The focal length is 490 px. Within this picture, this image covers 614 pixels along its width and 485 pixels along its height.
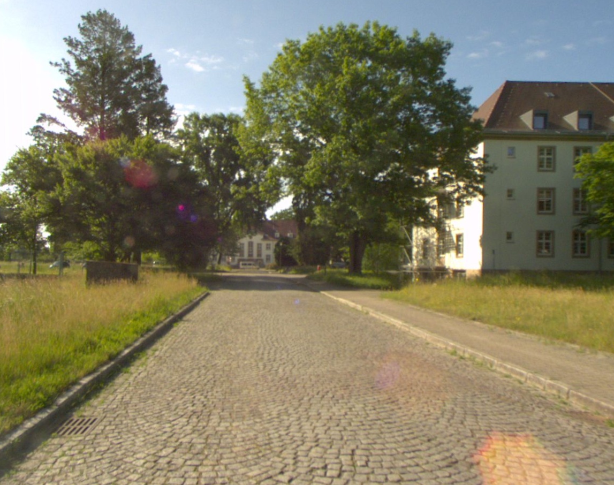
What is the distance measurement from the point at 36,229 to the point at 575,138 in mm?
43862

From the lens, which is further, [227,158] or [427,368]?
[227,158]

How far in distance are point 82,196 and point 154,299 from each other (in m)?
21.9

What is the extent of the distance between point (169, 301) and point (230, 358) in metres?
7.90

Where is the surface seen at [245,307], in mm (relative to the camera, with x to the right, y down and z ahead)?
(-2337, 2384, 17462)

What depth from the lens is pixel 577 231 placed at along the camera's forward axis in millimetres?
38937

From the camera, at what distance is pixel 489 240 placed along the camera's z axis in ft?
136

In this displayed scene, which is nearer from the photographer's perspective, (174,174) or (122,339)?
(122,339)

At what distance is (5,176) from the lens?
36242 millimetres

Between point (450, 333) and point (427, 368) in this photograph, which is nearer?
point (427, 368)

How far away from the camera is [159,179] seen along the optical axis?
3443 cm

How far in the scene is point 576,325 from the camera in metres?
10.6

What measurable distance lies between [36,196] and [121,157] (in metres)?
6.65

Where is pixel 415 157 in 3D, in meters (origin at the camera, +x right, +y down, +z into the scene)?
(7.03, -5.63, 34.14)

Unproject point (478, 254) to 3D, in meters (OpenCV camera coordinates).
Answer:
(13.86, 1.08, 42.13)

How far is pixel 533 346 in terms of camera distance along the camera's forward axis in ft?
33.4

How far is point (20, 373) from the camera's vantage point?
5.56 metres

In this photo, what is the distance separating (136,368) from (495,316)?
9270mm

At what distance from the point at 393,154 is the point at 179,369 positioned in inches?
1007

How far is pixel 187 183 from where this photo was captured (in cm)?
3602

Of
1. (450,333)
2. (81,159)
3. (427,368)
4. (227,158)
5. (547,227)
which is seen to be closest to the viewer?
(427,368)

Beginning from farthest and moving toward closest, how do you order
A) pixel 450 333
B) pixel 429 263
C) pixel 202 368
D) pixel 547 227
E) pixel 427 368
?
pixel 429 263, pixel 547 227, pixel 450 333, pixel 427 368, pixel 202 368

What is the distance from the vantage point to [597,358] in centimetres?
852
